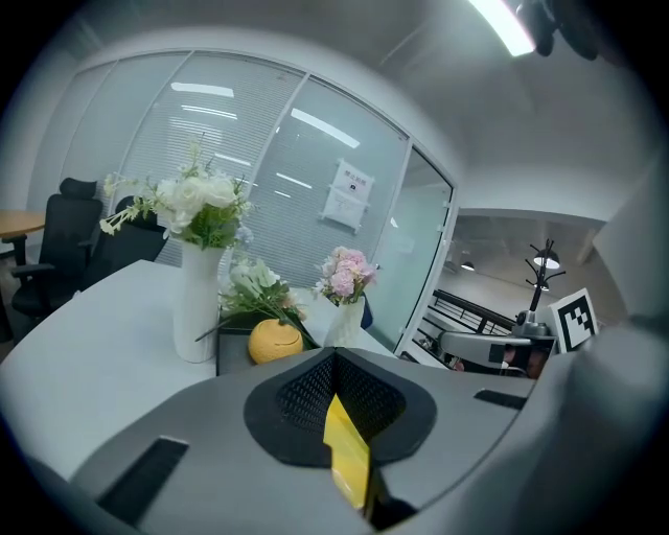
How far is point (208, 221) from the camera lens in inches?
6.97

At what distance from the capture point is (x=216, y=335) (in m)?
0.24

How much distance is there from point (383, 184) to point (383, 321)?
5.581ft

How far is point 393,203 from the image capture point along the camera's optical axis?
134.4 centimetres

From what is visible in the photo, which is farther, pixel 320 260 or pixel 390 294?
pixel 390 294

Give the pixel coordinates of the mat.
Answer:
[348,460]

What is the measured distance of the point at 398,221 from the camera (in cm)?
177.1

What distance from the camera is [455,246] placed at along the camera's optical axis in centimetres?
364.8

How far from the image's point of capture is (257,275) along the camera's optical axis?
33.3 centimetres

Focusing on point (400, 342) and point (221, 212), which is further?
point (400, 342)

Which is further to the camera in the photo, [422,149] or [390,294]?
[390,294]

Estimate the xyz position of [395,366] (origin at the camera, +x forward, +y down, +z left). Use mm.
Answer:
(74, 52, -34)

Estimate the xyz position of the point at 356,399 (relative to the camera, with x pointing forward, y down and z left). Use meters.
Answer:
(0.078, 0.077, -0.014)

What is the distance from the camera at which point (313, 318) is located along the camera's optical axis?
0.63 metres

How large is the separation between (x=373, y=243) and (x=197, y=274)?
132.9 centimetres

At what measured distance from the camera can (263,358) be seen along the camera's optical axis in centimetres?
22.1

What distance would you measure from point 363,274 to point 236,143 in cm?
122.7

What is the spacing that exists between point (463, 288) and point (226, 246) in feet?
16.19
